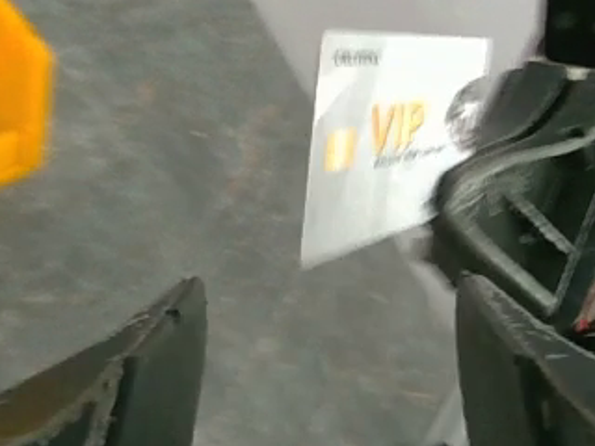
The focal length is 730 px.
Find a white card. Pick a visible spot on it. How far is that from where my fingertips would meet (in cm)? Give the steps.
Where the fingertips would meet: pixel (328, 299), depth ≈ 14.9 cm
White card: pixel (398, 97), depth ≈ 19.5 cm
Forward = object depth - fingertip depth = 19.5 - 14.9 = 4.6 cm
Right of the fingertips ≈ 1.8 cm
Down from the fingertips ≈ -4.8 cm
Total distance = √(forward² + right² + down²) = √(4.6² + 1.8² + (-4.8)²) = 6.9 cm
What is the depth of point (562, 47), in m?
0.324
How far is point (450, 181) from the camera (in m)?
0.218
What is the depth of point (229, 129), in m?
0.638
